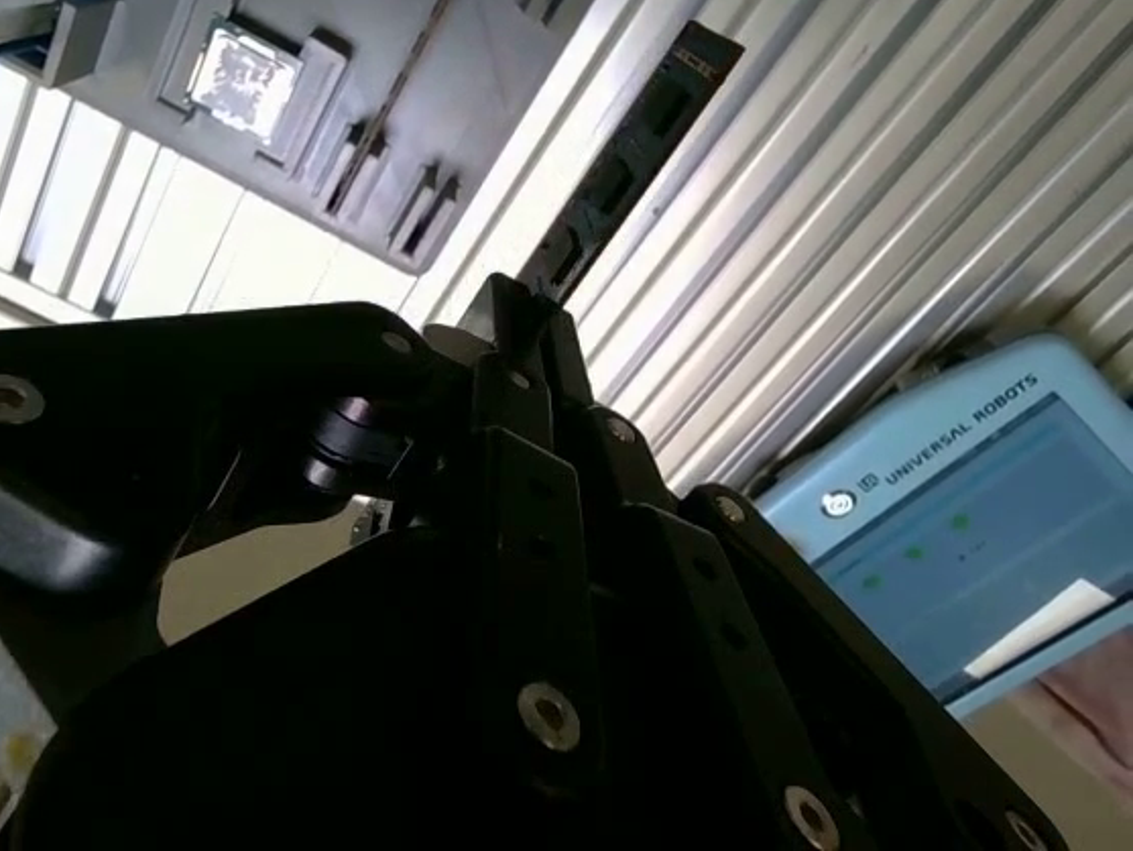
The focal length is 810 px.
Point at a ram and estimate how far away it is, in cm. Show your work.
Pixel: (633, 159)
Edge pixels: (538, 286), (717, 34)
Span in pixels = sqrt((717 - 538)**2 + (286 - 34)**2) = 309 px
True span ~ 5.4 cm
Depth = focal length * true span / span in pixels = 810 * 5.4 / 309 = 14.2 cm
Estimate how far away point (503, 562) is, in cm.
7.5
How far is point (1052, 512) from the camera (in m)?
0.402
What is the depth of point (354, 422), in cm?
10.2
